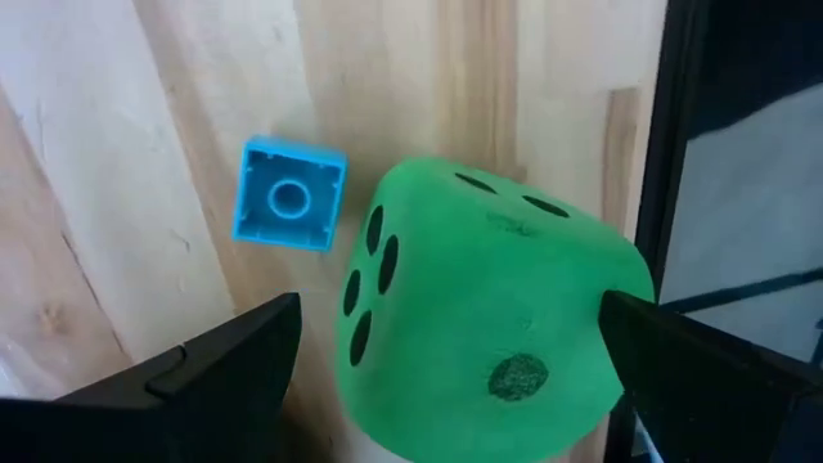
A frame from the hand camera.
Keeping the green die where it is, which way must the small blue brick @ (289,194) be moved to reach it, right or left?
right

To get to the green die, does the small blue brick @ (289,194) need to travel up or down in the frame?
down

